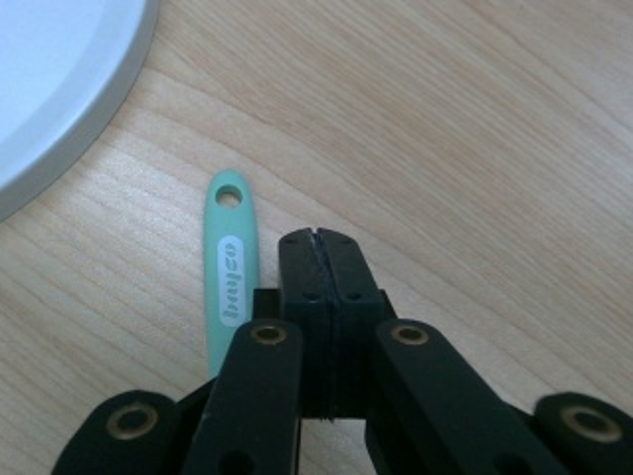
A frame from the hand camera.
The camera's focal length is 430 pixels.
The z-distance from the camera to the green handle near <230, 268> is 117 mm.
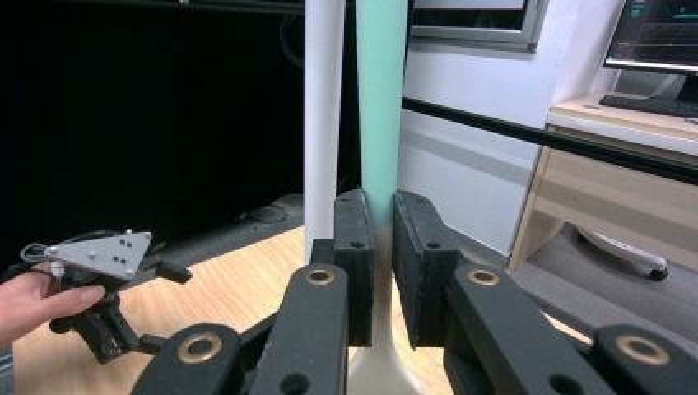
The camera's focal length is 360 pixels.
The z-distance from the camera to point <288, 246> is 662 mm.
